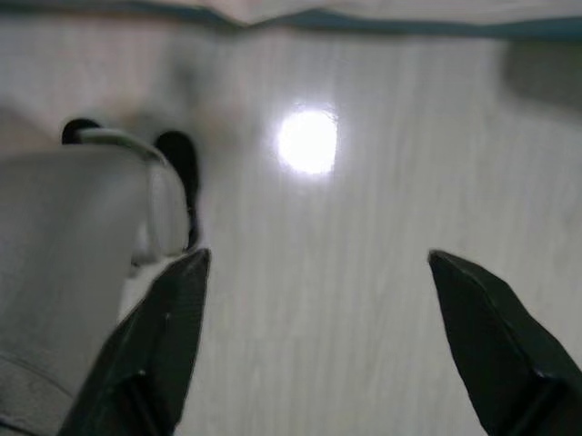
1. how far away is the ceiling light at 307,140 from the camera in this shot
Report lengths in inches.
22.6
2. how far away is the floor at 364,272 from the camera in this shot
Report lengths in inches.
24.9
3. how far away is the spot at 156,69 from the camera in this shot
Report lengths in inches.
21.1
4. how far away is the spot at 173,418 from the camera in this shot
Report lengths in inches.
3.1
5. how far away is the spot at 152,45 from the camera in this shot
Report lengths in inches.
20.7
